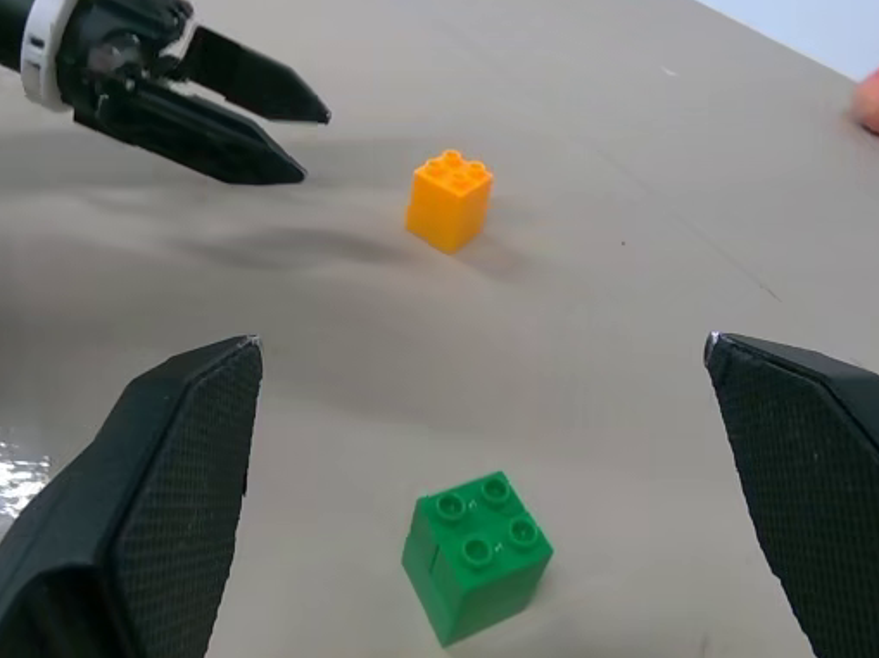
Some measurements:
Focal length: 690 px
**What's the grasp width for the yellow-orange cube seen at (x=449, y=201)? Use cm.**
Approx. 4.1 centimeters

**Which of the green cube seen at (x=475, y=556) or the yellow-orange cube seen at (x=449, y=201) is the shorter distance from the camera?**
The green cube

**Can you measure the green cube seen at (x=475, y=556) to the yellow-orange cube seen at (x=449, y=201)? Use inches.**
Approx. 7.4 inches

